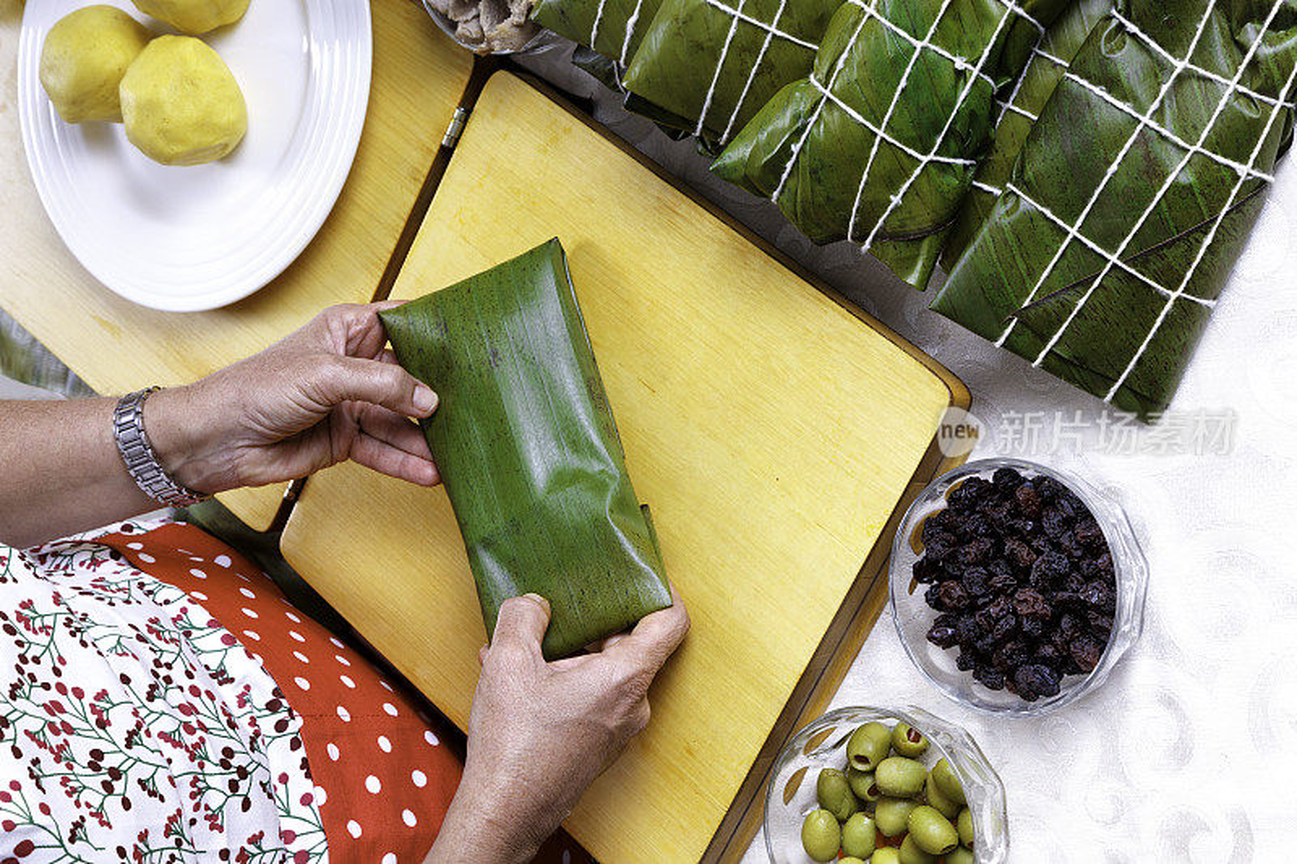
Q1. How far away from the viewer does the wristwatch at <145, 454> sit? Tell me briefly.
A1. The estimated depth of the wristwatch at <145, 454> from the camera is 739 millimeters.

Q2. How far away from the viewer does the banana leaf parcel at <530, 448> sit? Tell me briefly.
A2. The estimated depth of the banana leaf parcel at <530, 448> from the camera is 704 millimeters.

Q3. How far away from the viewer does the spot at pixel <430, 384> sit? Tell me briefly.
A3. The estimated depth of the spot at pixel <430, 384> from the camera is 719 millimeters.

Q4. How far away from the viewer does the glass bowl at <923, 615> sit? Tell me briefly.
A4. The estimated depth of the glass bowl at <923, 615> from the camera is 692 millimeters.

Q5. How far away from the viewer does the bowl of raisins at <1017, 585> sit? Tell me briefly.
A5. The estimated depth of the bowl of raisins at <1017, 585> from the camera is 658 millimeters.

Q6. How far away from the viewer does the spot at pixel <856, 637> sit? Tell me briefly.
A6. The estimated depth of the spot at pixel <856, 637> from the camera is 733 millimeters.

